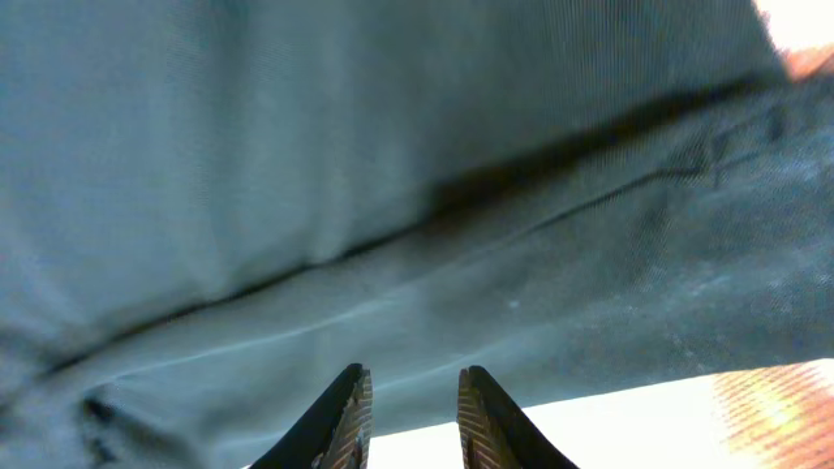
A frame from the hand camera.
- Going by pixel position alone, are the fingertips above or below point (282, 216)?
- In the picture, the fingertips are below point (282, 216).
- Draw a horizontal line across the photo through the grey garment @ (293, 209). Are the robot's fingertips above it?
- No.
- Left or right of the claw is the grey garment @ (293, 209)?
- Left.
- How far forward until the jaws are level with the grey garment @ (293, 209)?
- 0.076 m or so.
